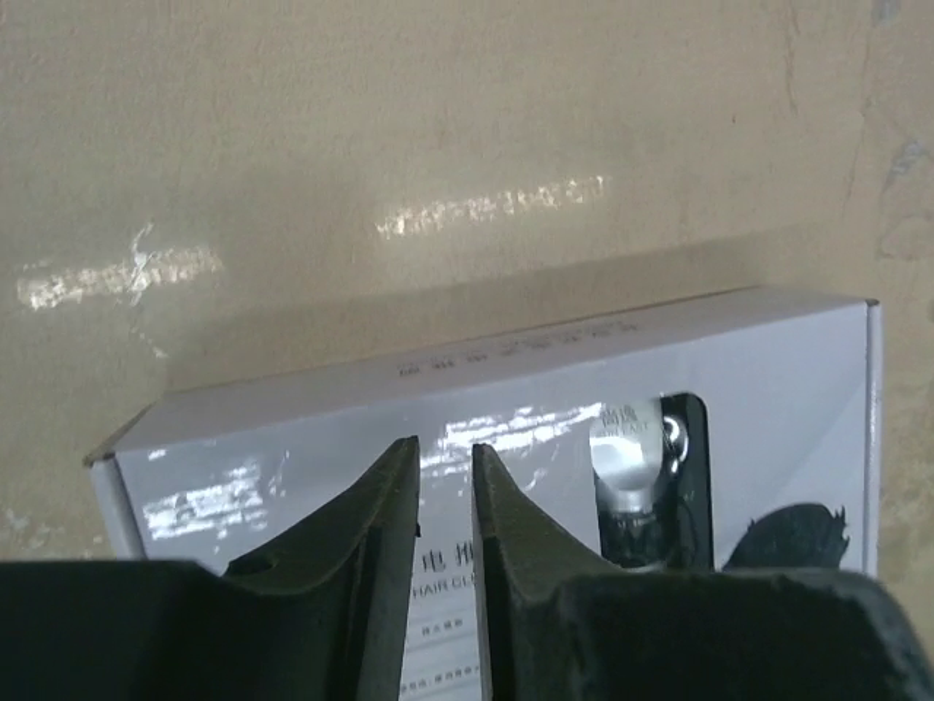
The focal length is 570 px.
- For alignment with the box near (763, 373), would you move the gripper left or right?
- right
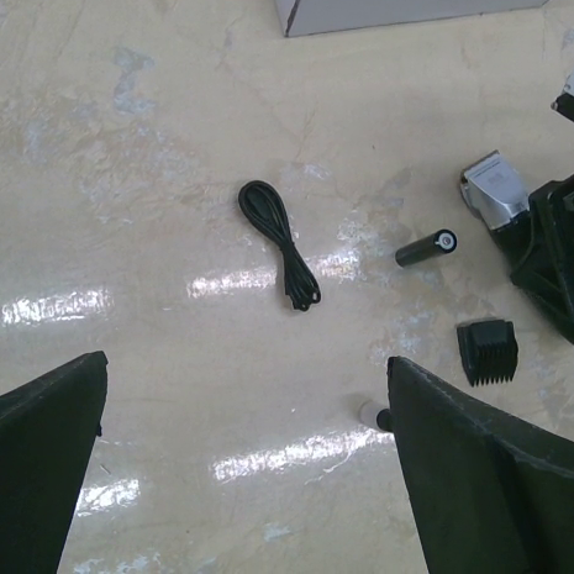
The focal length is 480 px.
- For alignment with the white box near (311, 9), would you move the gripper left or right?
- right
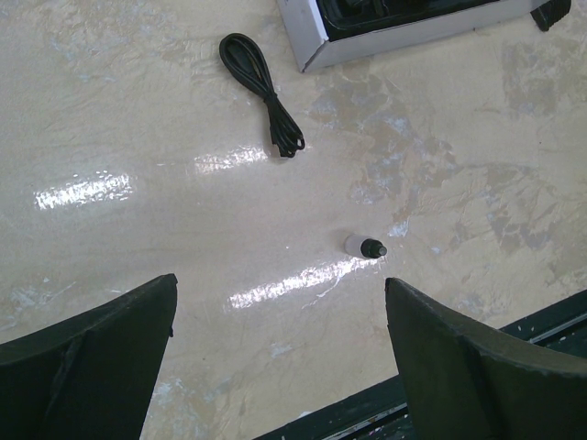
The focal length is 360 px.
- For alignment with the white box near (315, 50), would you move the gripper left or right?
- right
